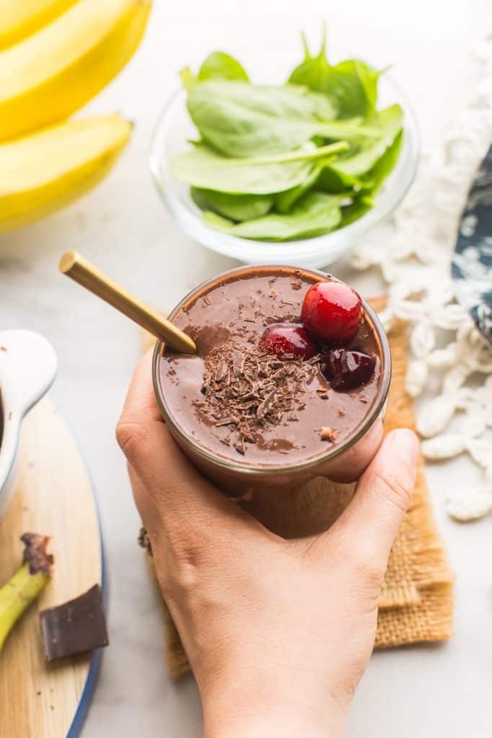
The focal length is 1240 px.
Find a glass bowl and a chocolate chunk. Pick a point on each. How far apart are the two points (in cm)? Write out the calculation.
Glass bowl: at (265, 249), depth: about 55.3 cm
Chocolate chunk: at (74, 625), depth: about 50.6 cm
Offset across the image: about 17.6 cm
Depth offset = 55.3 - 50.6 = 4.7 cm
Straight-line distance = sqrt(offset across the image^2 + depth offset^2) = sqrt(17.6^2 + 4.7^2) = 18.2 cm
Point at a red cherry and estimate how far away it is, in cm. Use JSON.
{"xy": [332, 310], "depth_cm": 43.7}
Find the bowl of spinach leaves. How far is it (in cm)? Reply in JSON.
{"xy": [283, 157], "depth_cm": 55.6}
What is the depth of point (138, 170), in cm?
62.2
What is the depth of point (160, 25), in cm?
64.9
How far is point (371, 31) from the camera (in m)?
0.640
